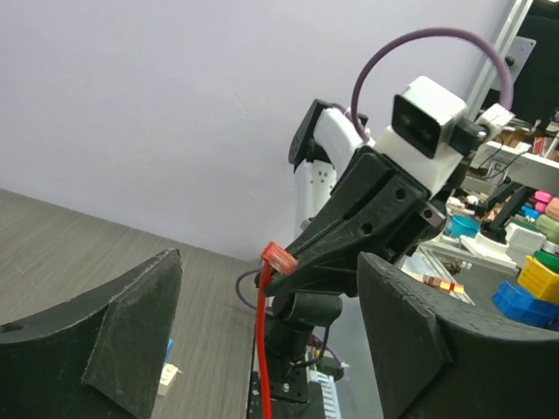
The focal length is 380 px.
Euclidean distance point (493,250) to point (523,319) (cm) ... 249.5
Euclidean distance point (418,68) to point (111,144) (cm) ... 64.7
Euclidean distance point (324,400) to point (36,236) (cm) ... 56.8
closest to lens, point (111,144) or point (210,369) ... point (210,369)
